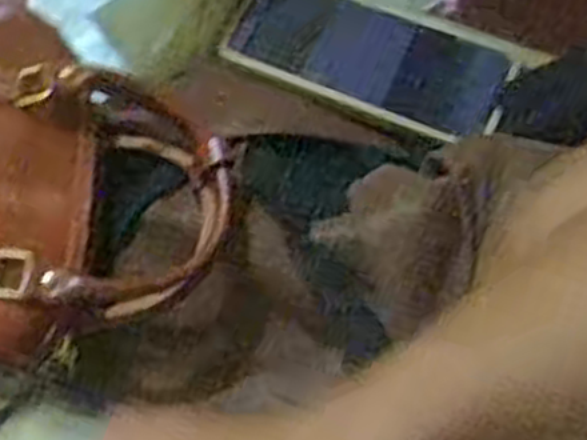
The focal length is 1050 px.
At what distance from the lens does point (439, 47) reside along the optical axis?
65.1 cm

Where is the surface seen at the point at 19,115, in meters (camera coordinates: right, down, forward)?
(-0.145, -0.055, 0.543)

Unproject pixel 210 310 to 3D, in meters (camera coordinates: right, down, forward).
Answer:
(-0.047, 0.050, 0.592)

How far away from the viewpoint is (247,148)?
1.985 ft

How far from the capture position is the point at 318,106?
25.09 inches

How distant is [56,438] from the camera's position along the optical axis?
568 mm

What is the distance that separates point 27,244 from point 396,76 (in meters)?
0.253

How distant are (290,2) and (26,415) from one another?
0.969 ft

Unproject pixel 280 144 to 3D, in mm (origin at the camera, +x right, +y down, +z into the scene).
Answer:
(-8, -44, 614)

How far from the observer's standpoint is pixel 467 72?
0.646 meters

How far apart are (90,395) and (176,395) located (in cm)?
4.8

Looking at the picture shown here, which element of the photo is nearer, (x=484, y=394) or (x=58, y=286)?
(x=484, y=394)

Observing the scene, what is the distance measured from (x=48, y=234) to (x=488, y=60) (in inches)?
11.43

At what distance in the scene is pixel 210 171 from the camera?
56.8 cm

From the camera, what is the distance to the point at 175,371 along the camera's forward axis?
1.921ft

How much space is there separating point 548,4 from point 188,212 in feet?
1.319

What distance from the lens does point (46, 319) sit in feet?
1.687

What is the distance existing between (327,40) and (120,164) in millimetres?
150

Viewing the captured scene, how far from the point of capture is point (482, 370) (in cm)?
40.3
